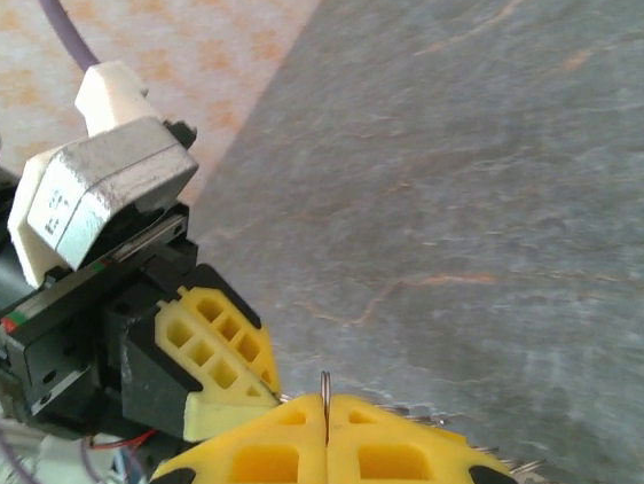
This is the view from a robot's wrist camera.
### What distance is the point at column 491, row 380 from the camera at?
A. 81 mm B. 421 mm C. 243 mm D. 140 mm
C

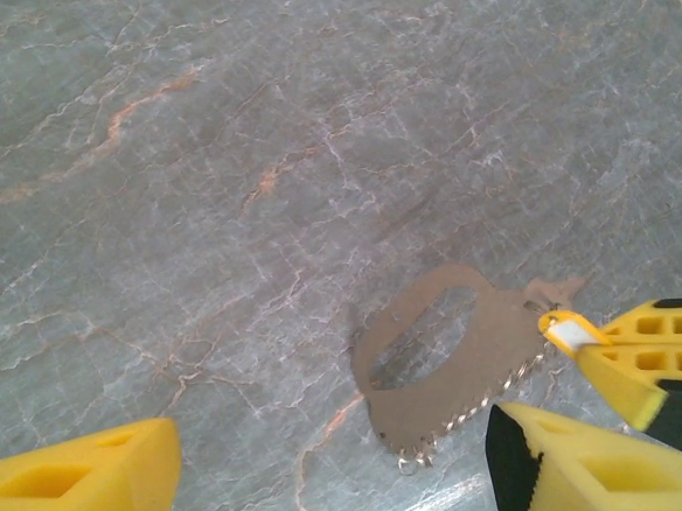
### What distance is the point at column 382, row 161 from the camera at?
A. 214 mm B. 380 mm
B

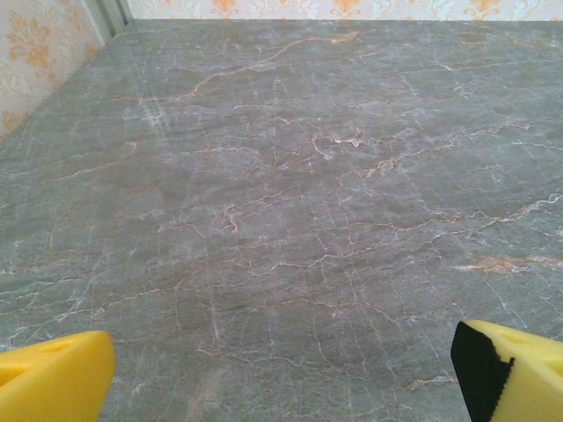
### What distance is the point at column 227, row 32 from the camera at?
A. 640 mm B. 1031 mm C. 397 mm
C

